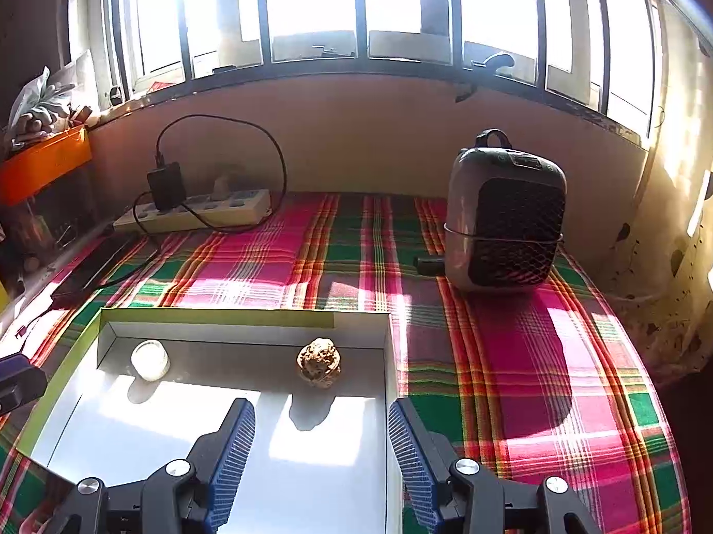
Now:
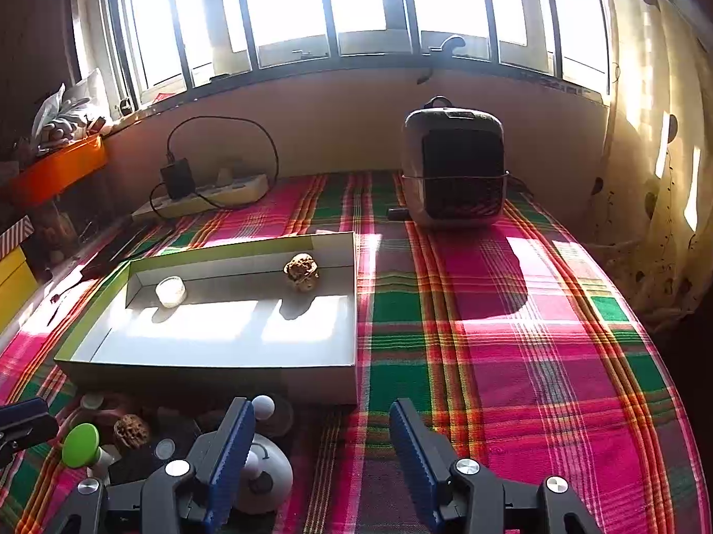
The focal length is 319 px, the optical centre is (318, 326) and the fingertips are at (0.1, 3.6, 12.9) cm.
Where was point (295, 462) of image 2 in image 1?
out of view
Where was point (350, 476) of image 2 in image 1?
out of view
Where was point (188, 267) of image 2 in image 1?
[174, 326]
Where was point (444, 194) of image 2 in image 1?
[493, 258]
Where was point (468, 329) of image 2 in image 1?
[512, 452]
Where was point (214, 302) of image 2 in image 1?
[204, 385]
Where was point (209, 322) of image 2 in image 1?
[198, 415]
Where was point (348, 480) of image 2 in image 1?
out of view
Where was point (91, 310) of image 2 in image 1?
[57, 372]
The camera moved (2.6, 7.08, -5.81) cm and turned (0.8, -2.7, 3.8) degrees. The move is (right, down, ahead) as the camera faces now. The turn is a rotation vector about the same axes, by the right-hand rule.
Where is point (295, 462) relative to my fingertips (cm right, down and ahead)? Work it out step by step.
Same point in image 1: out of view, so can't triangulate
Depth by eye ≈ 16.0 cm
Right of the camera ≈ -1.3 cm
Down from the camera ≈ 7.3 cm
Offset = (right, down, depth) − fingertips = (-1.3, 7.3, 16.0) − (0.1, 3.6, 12.9) = (-1.4, 3.7, 3.1) cm
Would closing now pinch that exact spot? no
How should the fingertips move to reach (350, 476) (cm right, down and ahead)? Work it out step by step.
Same point in image 1: out of view, so can't triangulate
Depth by eye ≈ 15.0 cm
Right of the camera ≈ 1.6 cm
Down from the camera ≈ 7.7 cm
Offset = (right, down, depth) − fingertips = (1.6, 7.7, 15.0) − (0.1, 3.6, 12.9) = (1.5, 4.1, 2.1) cm
Would closing now pinch that exact spot? no
